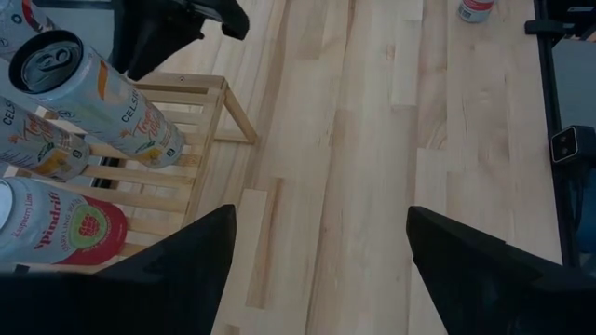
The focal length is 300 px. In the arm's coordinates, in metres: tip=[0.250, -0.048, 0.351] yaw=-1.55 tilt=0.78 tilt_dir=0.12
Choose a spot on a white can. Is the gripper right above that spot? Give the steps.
White can: pixel (62, 228)
Where the gripper would land: (332, 285)
Error right in the picture ≈ -0.220 m
Error up in the picture ≈ 0.030 m
Picture right, in the arm's axes = (cos(yaw), sin(yaw)) = (cos(-1.55), sin(-1.55)) = (0.021, -1.000)
Picture up, in the arm's axes = (-sin(yaw), cos(yaw)) = (1.000, 0.021)
Move = error right × picture right + error up × picture up = -0.220 × (0.021, -1.000) + 0.030 × (1.000, 0.021) = (0.025, 0.221) m
Target = tip + move = (0.250, -0.048) + (0.025, 0.221) = (0.275, 0.173) m
Length of the move = √(0.025² + 0.221²) = 0.222 m
Lined up (within 0.02 m)? 0.222 ≥ 0.02, so no
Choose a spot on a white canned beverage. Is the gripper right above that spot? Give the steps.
White canned beverage: pixel (42, 149)
Where the gripper would land: (332, 285)
Error right in the picture ≈ -0.288 m
Error up in the picture ≈ 0.117 m
Picture right, in the arm's axes = (cos(yaw), sin(yaw)) = (cos(-1.55), sin(-1.55)) = (0.021, -1.000)
Picture up, in the arm's axes = (-sin(yaw), cos(yaw)) = (1.000, 0.021)
Move = error right × picture right + error up × picture up = -0.288 × (0.021, -1.000) + 0.117 × (1.000, 0.021) = (0.111, 0.290) m
Target = tip + move = (0.250, -0.048) + (0.111, 0.290) = (0.361, 0.242) m
Length of the move = √(0.111² + 0.290²) = 0.311 m
Lined up (within 0.02 m)? 0.311 ≥ 0.02, so no
